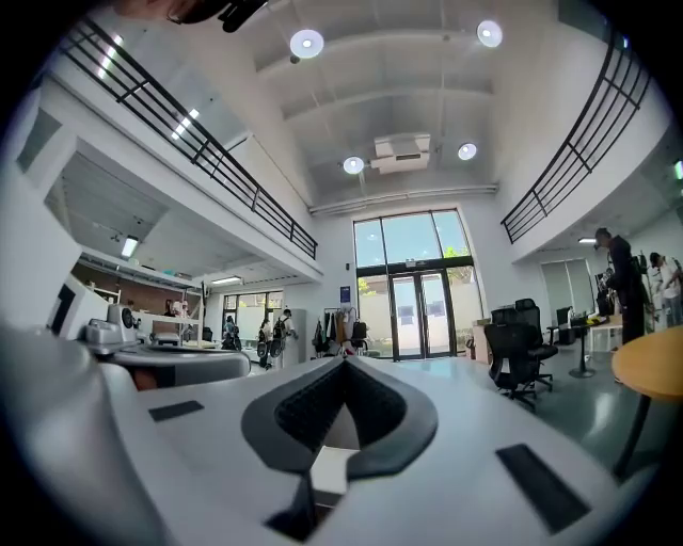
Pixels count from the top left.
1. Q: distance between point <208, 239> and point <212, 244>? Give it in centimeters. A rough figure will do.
About 23cm apart.
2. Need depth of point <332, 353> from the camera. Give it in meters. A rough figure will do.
Close to 4.01m.
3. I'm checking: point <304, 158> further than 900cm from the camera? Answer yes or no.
No
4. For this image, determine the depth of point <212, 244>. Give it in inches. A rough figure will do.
Close to 105in.
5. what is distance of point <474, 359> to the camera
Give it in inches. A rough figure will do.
Looks like 120in.
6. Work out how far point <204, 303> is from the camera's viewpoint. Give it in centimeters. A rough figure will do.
The depth is 157cm.
